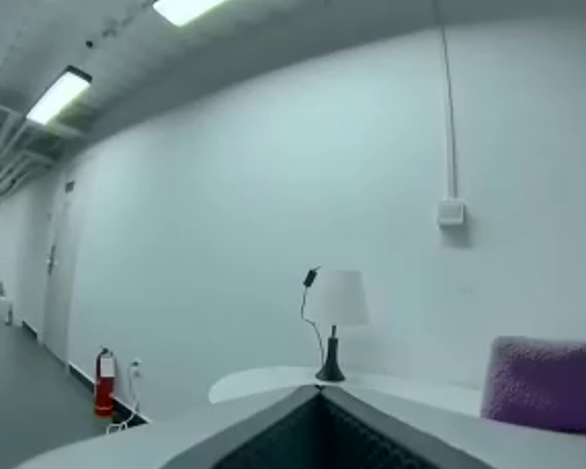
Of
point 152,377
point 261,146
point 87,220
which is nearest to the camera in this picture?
point 261,146

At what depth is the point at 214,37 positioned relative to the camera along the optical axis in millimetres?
1905

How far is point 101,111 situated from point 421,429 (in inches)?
146.24

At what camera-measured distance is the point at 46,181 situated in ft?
11.715

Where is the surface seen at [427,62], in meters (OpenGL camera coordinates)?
(0.559, 0.737, -1.147)

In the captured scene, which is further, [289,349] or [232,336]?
[232,336]

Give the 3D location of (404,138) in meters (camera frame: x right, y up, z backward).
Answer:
(0.437, 0.383, -1.147)

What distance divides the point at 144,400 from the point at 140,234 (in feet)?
3.484

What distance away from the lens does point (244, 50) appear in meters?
1.790

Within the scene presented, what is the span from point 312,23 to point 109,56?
5.375 ft

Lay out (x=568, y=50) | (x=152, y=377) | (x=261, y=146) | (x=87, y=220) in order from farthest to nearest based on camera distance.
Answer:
(x=87, y=220) → (x=152, y=377) → (x=261, y=146) → (x=568, y=50)

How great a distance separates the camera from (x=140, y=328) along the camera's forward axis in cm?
182.5

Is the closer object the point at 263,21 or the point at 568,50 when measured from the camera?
the point at 568,50

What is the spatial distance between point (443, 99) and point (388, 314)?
0.864 meters

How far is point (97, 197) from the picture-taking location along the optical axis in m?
2.478

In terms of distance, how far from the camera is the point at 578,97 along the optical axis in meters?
0.806

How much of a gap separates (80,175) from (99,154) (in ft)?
1.299

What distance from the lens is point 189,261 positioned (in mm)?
1662

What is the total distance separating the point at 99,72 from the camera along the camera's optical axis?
2.257 m

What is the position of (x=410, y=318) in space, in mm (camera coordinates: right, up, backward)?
(409, -296, -1017)

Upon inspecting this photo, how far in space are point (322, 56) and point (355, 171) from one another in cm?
69.3

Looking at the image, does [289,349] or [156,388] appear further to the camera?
[156,388]

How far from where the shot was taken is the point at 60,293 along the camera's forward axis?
8.756 feet
